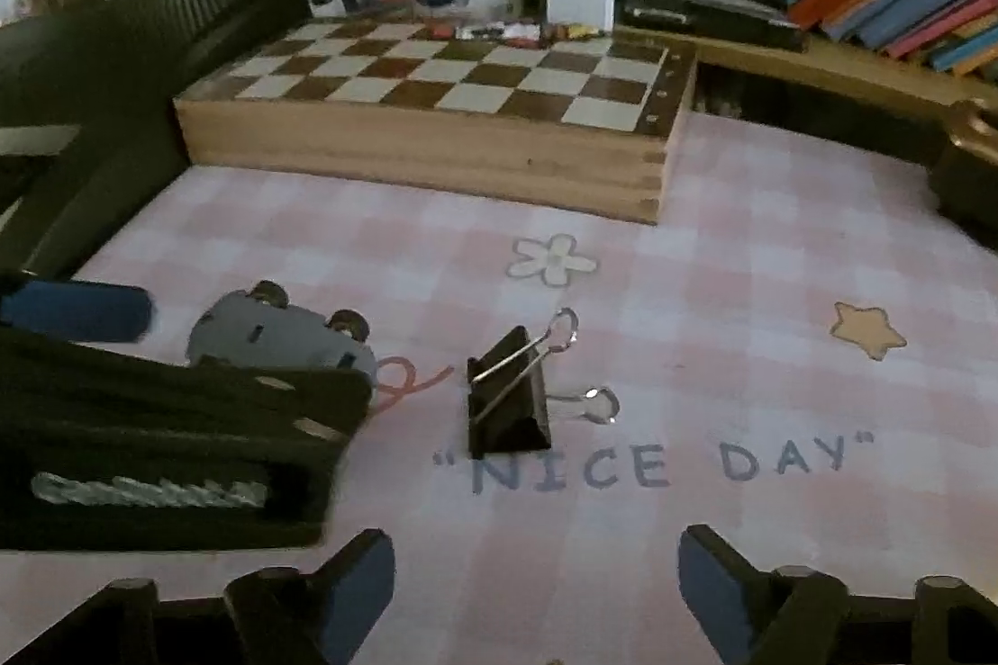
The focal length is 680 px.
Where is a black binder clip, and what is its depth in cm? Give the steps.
Position in the image: (503, 408)
Edge pixels: (504, 335), (551, 444)
Span in the image = √((551 - 504)² + (444 - 335)²) = 119 px
Real span ≈ 4.2 cm
Depth = focal length · real span / span in the image = 680 · 4.2 / 119 = 24.0 cm
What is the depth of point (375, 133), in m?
0.314
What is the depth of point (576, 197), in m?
0.310
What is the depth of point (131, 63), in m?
0.380
